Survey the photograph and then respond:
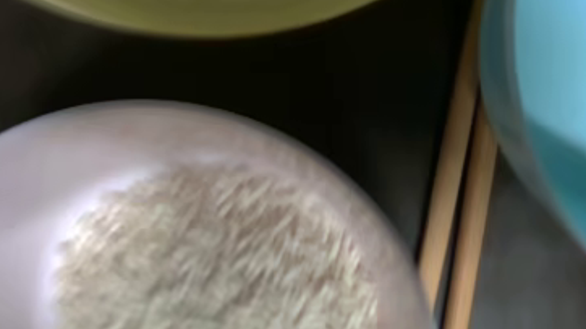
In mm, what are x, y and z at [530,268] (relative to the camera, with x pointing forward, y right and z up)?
(150, 73, -32)

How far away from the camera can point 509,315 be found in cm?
15.2

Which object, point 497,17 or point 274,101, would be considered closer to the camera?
point 497,17

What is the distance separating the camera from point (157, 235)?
0.473ft

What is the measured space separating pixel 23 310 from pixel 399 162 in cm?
10.5

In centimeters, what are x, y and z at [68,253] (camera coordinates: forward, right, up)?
(14.5, -5.7, -2.3)

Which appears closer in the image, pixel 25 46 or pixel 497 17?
pixel 497 17

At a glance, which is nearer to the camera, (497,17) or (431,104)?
(497,17)

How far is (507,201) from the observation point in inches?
5.88

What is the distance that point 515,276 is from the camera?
0.151 m

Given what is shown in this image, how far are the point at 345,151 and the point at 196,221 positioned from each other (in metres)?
0.045

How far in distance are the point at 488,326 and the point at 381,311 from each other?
4.1 cm

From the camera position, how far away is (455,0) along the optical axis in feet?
0.478

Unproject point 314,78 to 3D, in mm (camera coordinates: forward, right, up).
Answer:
(151, 7, 24)

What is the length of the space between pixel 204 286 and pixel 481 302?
8.2 centimetres

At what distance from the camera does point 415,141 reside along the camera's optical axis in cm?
15.0

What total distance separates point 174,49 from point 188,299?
68 millimetres

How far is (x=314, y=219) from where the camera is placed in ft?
0.457

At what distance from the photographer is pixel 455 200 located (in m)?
0.150

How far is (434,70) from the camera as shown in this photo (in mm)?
148

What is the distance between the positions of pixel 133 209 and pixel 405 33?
0.087 metres
